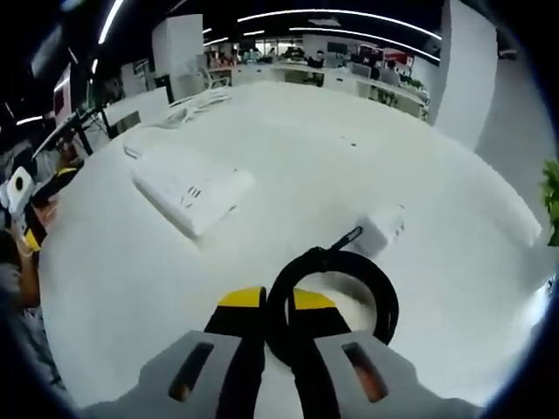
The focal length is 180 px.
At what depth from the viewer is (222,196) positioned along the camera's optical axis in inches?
6.70

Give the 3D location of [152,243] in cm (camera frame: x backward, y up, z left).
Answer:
(-15.7, -3.7, 13.2)

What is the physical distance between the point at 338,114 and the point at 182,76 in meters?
4.45

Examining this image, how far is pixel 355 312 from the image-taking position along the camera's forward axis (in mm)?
113

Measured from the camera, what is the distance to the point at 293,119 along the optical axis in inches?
14.74

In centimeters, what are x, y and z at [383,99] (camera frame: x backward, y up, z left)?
(-241.0, 189.7, -184.4)

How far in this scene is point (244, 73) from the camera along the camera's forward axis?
2.21 metres

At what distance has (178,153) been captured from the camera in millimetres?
221

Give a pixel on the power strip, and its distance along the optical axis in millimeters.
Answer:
(190, 188), 170 millimeters

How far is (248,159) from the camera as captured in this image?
25.5cm

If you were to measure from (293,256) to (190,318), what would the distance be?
10.1cm

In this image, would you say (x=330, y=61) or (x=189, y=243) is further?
(x=330, y=61)

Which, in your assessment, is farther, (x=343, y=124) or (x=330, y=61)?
(x=330, y=61)

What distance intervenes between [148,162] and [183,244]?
151 mm

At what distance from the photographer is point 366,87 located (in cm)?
171.7

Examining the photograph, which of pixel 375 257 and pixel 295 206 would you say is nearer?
pixel 375 257

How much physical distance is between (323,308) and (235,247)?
0.10 m

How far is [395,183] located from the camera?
0.720 feet
